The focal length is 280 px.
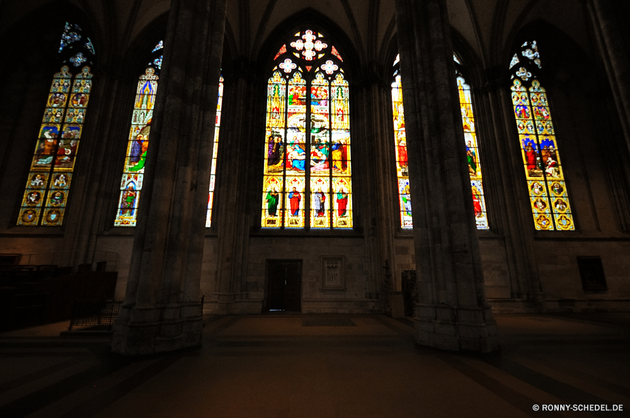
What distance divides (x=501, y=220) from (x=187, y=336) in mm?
12467

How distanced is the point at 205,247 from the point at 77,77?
10192 millimetres

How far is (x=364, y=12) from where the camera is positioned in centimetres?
1348

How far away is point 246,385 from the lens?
3279 millimetres

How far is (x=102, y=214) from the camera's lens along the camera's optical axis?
11.4m

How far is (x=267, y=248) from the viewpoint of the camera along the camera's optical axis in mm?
11508

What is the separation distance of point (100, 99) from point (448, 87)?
13.4 m

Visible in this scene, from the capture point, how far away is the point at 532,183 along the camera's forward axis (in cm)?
1284

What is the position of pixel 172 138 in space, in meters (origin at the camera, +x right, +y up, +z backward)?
(-2.73, 1.35, -5.47)

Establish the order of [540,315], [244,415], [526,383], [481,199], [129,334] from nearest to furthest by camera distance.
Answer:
[244,415] → [526,383] → [129,334] → [540,315] → [481,199]

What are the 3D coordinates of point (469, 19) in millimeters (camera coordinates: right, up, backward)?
(7199, 8848, -13320)

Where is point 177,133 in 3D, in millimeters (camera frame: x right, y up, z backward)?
(-2673, 1468, -5559)

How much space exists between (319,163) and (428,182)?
23.8 feet

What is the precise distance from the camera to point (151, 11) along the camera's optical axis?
513 inches

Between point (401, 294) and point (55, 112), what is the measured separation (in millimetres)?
16289

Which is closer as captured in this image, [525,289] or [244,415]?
[244,415]

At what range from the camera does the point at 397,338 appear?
19.5 feet

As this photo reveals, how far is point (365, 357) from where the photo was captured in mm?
4480

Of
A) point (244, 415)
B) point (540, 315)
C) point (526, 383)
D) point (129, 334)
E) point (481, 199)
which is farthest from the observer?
point (481, 199)

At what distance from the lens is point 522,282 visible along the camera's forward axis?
11.2m

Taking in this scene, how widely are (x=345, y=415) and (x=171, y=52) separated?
6.89 meters

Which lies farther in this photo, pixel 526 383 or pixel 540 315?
pixel 540 315
